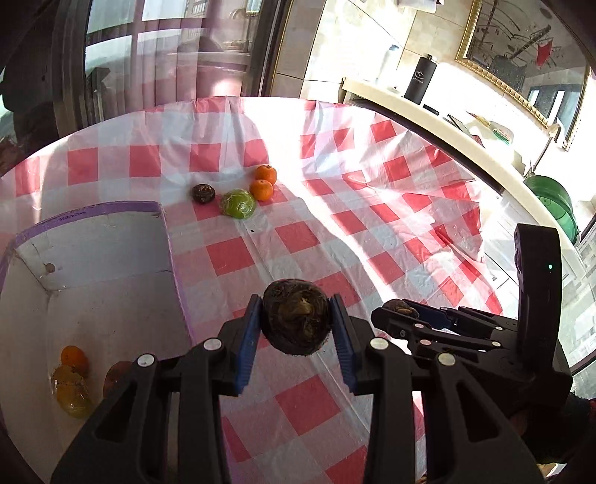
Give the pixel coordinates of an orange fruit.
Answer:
[73, 356]

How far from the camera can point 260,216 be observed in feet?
1.246

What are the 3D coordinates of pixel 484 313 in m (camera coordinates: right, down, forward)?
(0.182, 0.066, 0.161)

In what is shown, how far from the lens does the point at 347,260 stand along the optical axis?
36.0 cm

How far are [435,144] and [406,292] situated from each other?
509 mm

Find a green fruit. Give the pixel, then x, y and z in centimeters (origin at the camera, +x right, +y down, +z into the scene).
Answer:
(238, 203), at (-9.3, -6.7, 35.2)

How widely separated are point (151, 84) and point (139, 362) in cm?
67.6

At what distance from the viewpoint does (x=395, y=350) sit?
0.073 metres

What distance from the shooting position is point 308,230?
383mm

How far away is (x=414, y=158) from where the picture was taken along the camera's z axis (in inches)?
18.00

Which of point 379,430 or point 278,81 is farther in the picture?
point 278,81

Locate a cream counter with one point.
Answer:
(447, 123)

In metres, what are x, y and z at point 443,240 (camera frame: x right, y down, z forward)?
(0.344, -0.013, 0.464)

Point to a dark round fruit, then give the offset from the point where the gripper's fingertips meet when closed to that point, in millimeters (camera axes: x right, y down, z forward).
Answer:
(295,317), offset (0, -2, -28)

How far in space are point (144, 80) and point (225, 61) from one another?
24.1 cm

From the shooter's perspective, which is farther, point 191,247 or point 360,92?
point 360,92

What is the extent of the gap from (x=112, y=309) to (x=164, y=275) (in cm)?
9.0

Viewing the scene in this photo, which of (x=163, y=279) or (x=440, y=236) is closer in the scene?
(x=163, y=279)

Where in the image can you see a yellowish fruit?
(73, 390)

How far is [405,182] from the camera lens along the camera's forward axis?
47.5 centimetres

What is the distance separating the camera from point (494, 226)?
21.03 inches

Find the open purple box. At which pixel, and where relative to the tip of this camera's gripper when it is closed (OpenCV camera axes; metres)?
(111, 282), offset (-0.252, 0.016, 0.104)

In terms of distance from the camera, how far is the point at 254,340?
9.5cm
